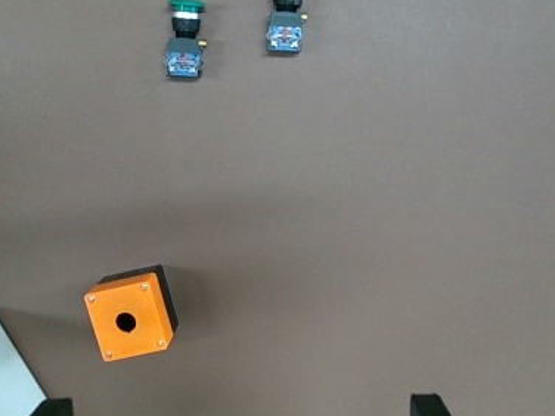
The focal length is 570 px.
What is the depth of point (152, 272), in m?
0.642
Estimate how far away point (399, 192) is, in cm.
63.3
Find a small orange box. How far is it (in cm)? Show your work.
Pixel: (132, 310)
Endpoints: (94, 324), (171, 304)
Size in the image = sqrt((171 - 94)^2 + (324 - 304)^2) = 80 px
Actual size ≈ 8.3 cm
Distance from the camera = focal length * actual size / size in the image = 570 * 8.3 / 80 = 59.1 cm
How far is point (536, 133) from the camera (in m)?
0.617
